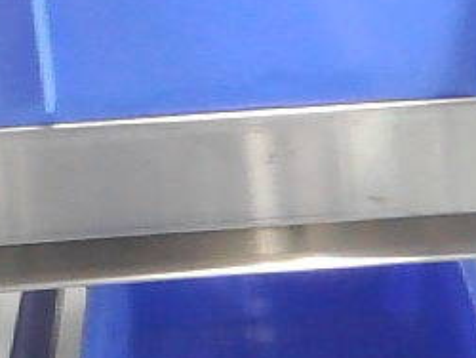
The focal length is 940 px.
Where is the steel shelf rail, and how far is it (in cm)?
(92, 200), 42.8 cm
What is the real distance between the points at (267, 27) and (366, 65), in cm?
4.8
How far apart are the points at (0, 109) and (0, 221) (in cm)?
6.2
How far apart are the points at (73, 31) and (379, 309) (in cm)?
71.2
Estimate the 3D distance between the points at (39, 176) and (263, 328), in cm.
64.7
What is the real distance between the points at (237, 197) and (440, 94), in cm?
10.5
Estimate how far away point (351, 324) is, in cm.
100.1
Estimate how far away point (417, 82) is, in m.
0.412
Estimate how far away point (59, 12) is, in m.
0.378
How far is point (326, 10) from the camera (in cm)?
38.6
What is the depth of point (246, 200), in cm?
43.9
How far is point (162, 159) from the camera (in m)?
0.419
